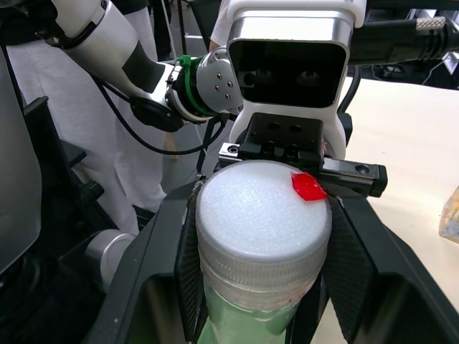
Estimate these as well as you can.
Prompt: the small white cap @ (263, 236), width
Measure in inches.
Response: 1.3 inches

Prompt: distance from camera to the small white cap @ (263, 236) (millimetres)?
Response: 69 millimetres

